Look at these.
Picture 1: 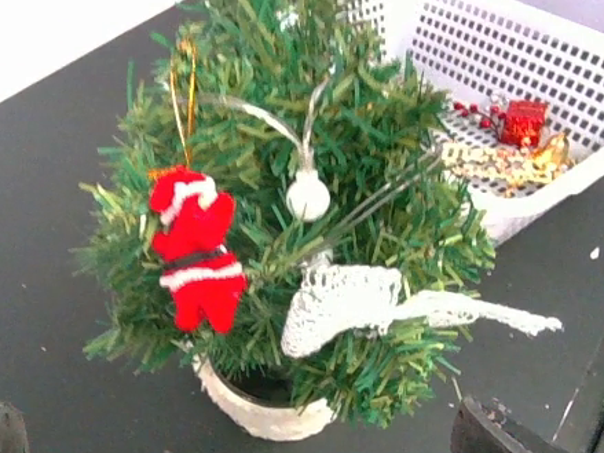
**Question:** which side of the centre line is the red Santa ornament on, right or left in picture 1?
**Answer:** Left.

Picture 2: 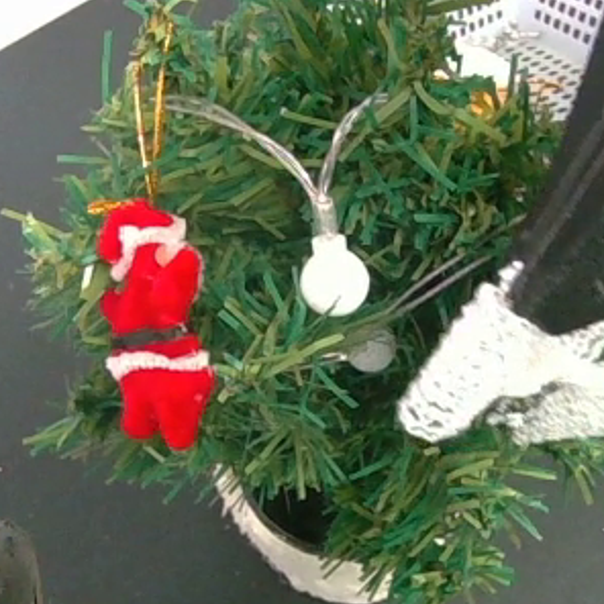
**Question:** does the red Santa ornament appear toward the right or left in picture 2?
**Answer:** Left.

